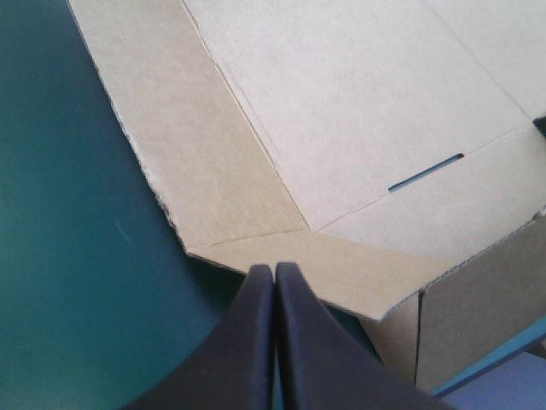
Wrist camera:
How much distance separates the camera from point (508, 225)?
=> Looks like 0.268 m.
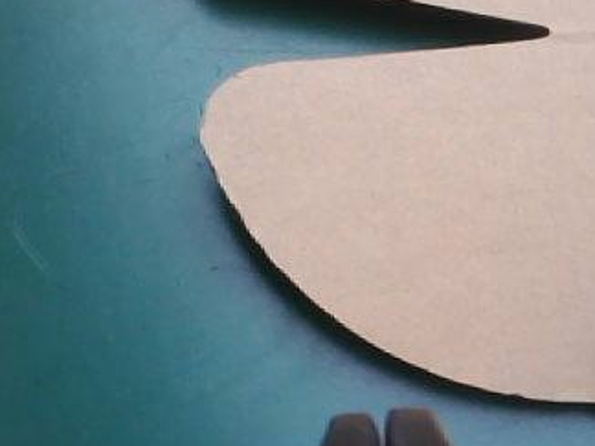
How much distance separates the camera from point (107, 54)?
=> Looks like 0.251 m.
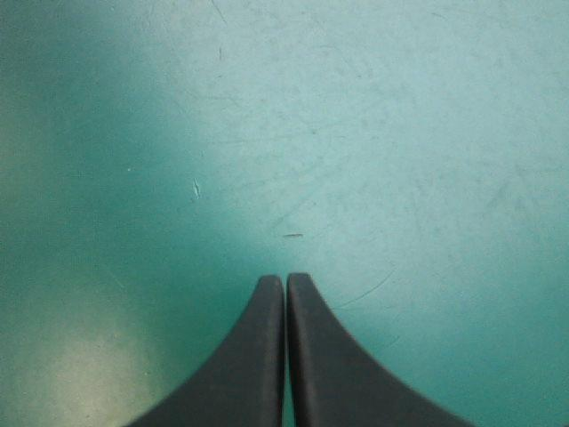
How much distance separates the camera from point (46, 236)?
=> Looks like 0.201 m.
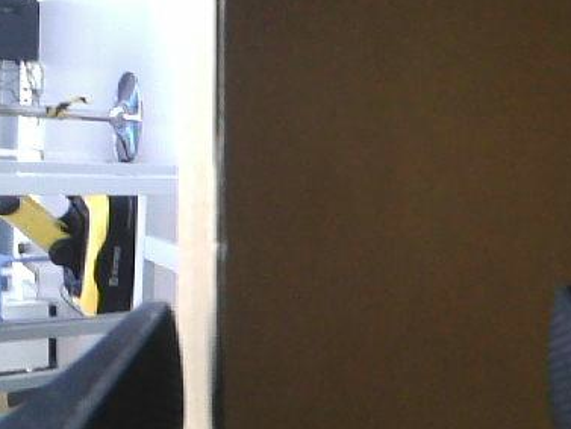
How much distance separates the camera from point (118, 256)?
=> Looks like 1.776 m.
